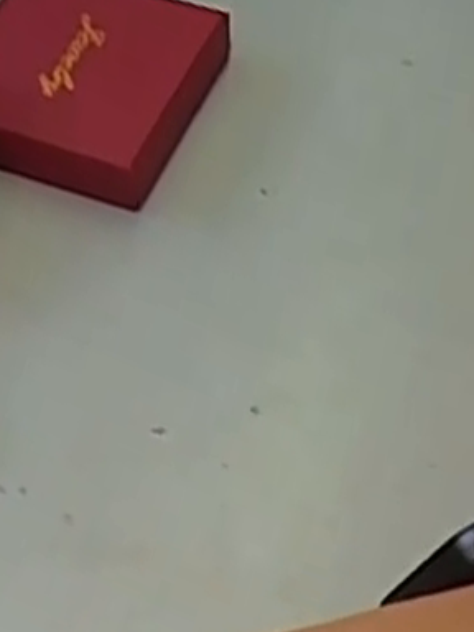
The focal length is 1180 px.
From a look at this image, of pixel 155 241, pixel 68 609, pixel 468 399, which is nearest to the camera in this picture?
pixel 68 609

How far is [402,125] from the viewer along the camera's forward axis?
0.474m

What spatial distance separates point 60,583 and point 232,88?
216 millimetres

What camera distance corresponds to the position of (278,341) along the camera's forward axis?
414mm

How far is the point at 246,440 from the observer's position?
39.1 centimetres

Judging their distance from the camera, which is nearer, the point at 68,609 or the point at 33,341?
the point at 68,609

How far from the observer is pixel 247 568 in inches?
14.46

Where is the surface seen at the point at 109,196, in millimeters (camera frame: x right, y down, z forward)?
(-48, -44, 448)

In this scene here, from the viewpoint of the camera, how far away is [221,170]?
0.454 metres

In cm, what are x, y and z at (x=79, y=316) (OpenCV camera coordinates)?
(-5.6, 0.0, 42.1)

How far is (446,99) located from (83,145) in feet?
0.484

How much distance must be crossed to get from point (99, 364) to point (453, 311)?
0.415ft

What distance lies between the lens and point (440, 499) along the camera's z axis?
1.240 ft

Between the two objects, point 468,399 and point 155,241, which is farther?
point 155,241

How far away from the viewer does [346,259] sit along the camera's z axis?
0.436 m

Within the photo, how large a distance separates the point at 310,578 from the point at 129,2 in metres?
0.244

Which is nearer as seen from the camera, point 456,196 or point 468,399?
point 468,399

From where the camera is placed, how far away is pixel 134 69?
17.90 inches

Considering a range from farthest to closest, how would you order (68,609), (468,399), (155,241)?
(155,241)
(468,399)
(68,609)

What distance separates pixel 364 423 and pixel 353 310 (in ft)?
0.152

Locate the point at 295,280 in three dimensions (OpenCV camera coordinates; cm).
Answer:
(2.1, -1.2, 43.0)

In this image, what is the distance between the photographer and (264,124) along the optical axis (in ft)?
1.533

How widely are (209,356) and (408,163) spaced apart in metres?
0.117
